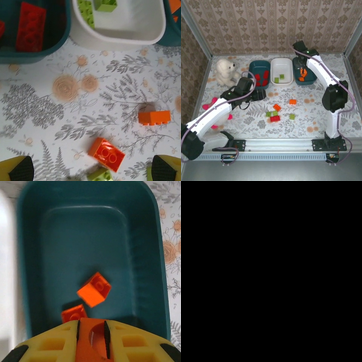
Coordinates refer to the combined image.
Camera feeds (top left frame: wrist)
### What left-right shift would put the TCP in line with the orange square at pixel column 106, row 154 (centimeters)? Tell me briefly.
2.4 centimetres to the right.

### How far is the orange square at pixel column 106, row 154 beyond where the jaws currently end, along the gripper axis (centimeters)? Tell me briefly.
Looks like 12.3 centimetres.

